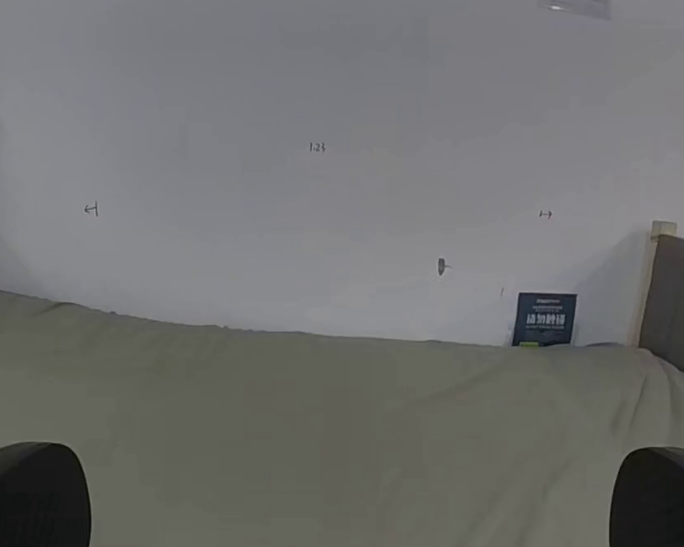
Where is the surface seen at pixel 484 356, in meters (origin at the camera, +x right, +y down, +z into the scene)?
(0.333, 0.198, 1.060)

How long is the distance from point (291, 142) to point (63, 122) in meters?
0.70

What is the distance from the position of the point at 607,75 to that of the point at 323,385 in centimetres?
108.9

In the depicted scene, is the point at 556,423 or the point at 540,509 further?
the point at 556,423

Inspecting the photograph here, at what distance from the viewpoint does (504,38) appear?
1074mm

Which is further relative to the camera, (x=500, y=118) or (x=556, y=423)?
(x=500, y=118)

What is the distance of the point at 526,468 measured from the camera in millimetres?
637

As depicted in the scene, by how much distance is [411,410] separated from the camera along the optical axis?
0.82 m

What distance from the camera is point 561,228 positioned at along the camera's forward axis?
1176 mm

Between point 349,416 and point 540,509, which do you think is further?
point 349,416

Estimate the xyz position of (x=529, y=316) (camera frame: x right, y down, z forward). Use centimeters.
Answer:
(52.1, 12.7, 123.4)

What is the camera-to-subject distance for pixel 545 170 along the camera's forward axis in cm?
114.6

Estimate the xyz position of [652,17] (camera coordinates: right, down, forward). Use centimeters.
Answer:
(90.6, -72.0, 101.8)

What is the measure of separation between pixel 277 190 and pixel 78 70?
0.71m

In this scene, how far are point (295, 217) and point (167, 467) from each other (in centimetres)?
74.5

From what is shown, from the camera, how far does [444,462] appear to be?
0.67 metres

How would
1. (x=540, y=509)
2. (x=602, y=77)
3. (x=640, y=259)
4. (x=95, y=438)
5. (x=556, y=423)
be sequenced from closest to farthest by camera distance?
1. (x=540, y=509)
2. (x=95, y=438)
3. (x=556, y=423)
4. (x=602, y=77)
5. (x=640, y=259)

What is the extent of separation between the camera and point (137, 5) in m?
1.09

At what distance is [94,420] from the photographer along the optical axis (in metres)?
0.68

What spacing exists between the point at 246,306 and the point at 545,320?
0.83 metres

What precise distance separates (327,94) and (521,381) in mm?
829

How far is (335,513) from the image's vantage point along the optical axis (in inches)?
21.79

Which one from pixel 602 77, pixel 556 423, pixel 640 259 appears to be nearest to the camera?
pixel 556 423
